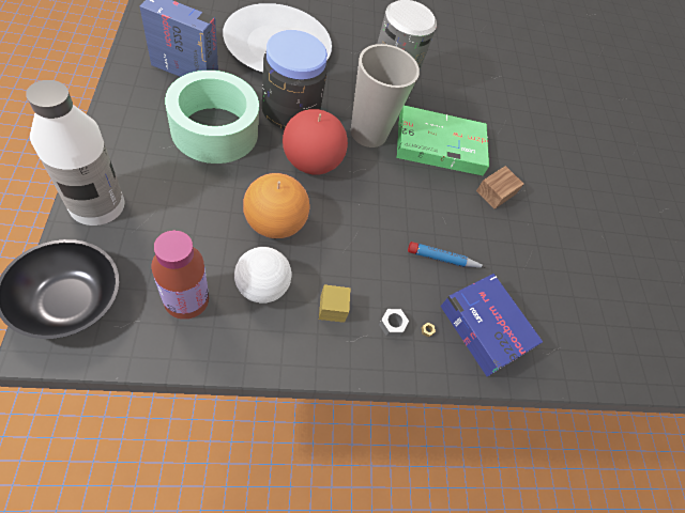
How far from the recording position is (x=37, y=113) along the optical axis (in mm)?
417

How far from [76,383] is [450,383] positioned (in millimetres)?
357

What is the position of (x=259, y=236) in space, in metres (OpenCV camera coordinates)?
(-0.093, -0.022, 0.563)

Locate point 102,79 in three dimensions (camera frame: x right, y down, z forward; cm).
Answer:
(-29.8, -22.0, 63.5)

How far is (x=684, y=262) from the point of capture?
653mm

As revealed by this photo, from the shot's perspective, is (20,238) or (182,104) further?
(20,238)

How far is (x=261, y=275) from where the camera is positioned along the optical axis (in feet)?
1.579

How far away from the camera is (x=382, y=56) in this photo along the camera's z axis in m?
0.598

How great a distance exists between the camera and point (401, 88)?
1.833ft

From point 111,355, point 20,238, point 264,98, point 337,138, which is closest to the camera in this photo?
point 111,355

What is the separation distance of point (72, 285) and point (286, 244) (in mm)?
214

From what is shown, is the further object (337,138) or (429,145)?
(429,145)

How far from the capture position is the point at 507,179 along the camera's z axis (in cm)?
63.8

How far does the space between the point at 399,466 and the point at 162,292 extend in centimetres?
87.9

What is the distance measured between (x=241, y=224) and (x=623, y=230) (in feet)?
1.670

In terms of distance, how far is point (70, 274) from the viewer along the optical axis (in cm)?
50.3

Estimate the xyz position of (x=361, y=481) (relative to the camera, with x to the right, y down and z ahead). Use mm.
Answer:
(43, 509, 1120)

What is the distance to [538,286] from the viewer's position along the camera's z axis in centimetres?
59.3

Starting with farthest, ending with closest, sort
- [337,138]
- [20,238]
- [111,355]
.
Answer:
[20,238]
[337,138]
[111,355]

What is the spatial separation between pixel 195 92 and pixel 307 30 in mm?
223

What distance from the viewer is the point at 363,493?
1.109m

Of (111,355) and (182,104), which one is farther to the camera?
(182,104)
